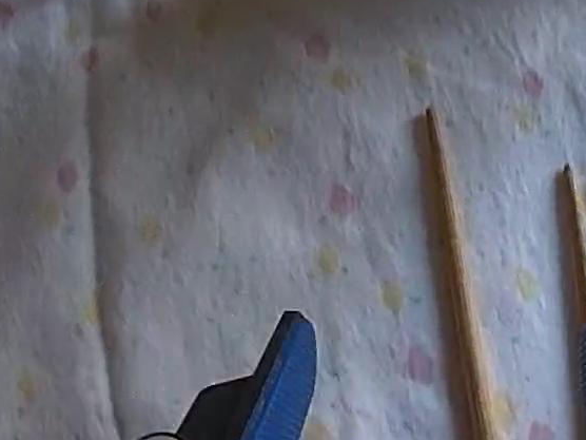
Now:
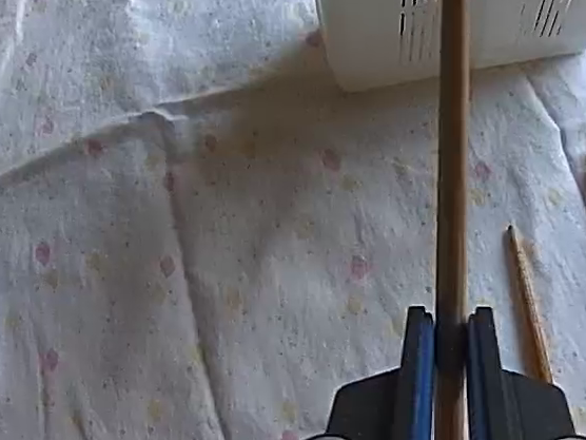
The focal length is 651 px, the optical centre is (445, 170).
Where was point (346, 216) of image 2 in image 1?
[330, 127]
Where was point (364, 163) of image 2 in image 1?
[364, 54]
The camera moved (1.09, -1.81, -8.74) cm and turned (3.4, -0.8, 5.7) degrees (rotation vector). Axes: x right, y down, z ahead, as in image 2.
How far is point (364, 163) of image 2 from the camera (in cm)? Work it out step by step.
In image 1: (364, 54)
Lens distortion: small
Corrected for the turn = (364, 54) rotated by (-3.4, 0.8, -5.7) degrees = (365, 102)
Shift in y = 102 - 163 = -61 px
Pixels from centre = 102 - 170 = -68 px
Depth = (focal length × move down - pixels from centre × move ahead) / shift = (651 × (-1.81) - (-68) × (-8.74)) / (-61) = (-1178.31 - 594.32) / (-61) = -1772.63 / (-61) = 29.1 cm
